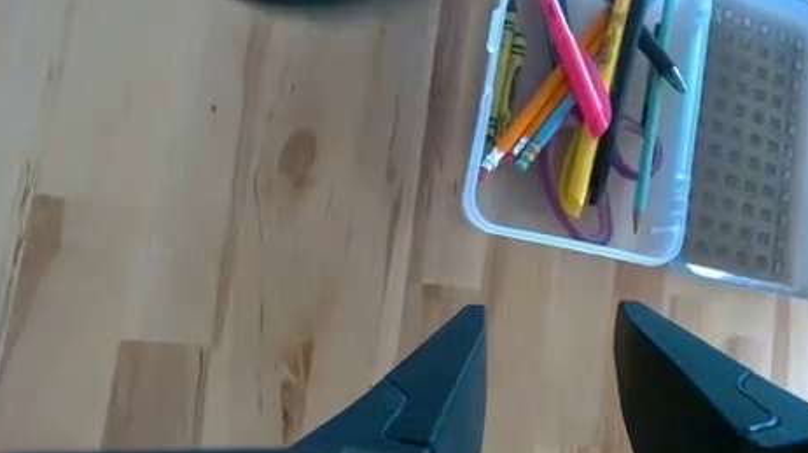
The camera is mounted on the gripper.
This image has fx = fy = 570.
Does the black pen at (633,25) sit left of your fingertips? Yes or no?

No.

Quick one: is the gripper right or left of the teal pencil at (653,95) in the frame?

Left.

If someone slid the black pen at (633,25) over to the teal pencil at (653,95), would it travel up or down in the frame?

Down.

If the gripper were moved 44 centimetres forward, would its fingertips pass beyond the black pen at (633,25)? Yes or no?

Yes.

